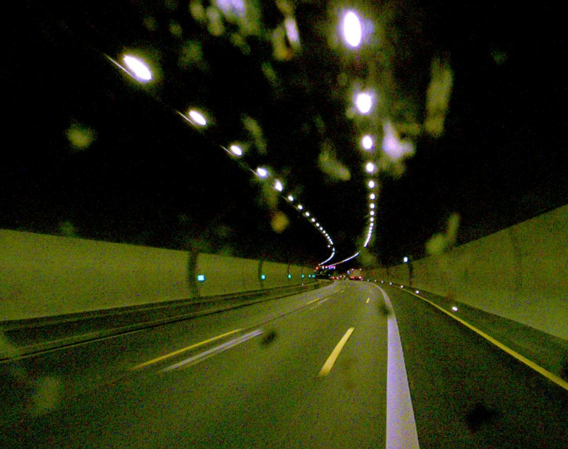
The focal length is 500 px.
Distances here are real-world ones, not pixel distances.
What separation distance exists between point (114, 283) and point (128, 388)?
732 inches

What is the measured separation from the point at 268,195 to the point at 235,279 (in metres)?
10.8

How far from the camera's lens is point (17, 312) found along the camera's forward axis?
1873 centimetres

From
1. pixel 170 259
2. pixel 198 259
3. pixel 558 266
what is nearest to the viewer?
pixel 558 266

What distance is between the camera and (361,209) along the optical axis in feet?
157

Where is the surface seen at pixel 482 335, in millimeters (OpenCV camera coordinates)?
(4784, 2612, 11004)

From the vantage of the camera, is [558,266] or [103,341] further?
[103,341]

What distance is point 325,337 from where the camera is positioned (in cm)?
1212

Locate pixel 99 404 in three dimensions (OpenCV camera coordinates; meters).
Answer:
(-2.17, 2.20, 6.55)

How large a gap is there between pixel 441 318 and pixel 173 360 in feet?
32.6

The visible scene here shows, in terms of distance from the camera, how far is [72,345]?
12319 mm

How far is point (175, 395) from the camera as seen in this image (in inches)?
262

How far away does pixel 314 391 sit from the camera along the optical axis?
652 centimetres

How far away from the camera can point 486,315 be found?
1588cm

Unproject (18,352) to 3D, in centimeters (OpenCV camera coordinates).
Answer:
(-494, 251, 1076)

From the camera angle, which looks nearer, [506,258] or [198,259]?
[506,258]

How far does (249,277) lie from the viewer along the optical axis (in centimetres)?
4937

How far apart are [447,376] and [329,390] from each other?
1811 mm

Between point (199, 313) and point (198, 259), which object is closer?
point (199, 313)

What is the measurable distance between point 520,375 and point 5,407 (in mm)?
6746

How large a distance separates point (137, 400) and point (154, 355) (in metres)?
3.82

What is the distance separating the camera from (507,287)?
1604 cm

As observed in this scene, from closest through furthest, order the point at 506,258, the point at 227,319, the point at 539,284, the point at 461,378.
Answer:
the point at 461,378 < the point at 539,284 < the point at 506,258 < the point at 227,319
